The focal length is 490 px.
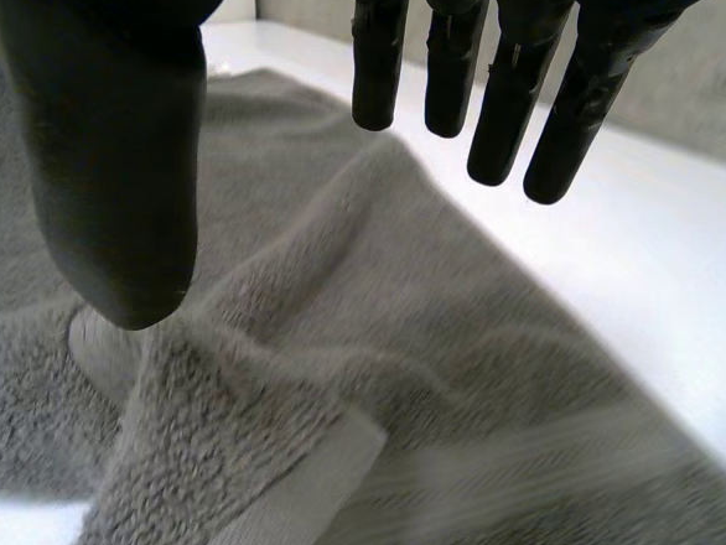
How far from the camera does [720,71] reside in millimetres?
490

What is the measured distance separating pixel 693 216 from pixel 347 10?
2.000 feet

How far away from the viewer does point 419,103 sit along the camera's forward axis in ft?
1.95

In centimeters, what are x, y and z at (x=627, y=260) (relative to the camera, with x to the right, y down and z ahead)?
(19.7, -0.9, 36.0)

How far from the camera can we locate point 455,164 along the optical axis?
470mm

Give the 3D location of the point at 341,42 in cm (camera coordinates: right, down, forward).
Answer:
(-3.6, -38.6, 81.2)

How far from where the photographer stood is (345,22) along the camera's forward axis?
0.80 meters

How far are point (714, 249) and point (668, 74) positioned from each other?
24.6 centimetres

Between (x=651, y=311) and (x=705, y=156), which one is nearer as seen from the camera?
(x=651, y=311)

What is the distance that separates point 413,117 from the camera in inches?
22.03

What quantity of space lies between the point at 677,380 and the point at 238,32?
83.1 centimetres

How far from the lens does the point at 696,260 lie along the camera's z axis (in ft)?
1.21

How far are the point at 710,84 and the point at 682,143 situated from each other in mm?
64

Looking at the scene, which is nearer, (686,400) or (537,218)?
(686,400)

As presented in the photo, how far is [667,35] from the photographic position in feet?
1.67

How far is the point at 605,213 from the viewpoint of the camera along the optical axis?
41.1cm

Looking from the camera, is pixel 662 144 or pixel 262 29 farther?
pixel 262 29
